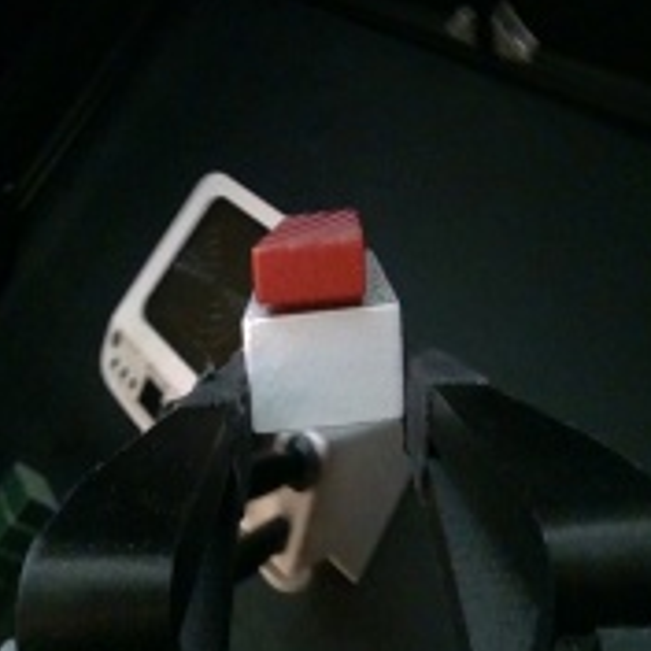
Work out whether point <475, 626> or point <578, 504> is the more distant one.
Answer:
point <475, 626>
How long would a straight line from the spot @ <319, 349> to point <578, 575> be (mm)?
Answer:
67 millimeters
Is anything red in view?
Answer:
Yes, a red piece.
Ranking point <116, 138> and point <578, 575> by distance from the camera, which comes out farther?
Answer:
point <116, 138>
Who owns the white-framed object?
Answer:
I can't tell from the photo who owns it.
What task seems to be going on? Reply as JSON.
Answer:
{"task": "gripping a pale block with a red piece on top"}
Along the viewing direction, how far away is the spot @ <319, 349> (mm)?
Answer:
129 millimeters
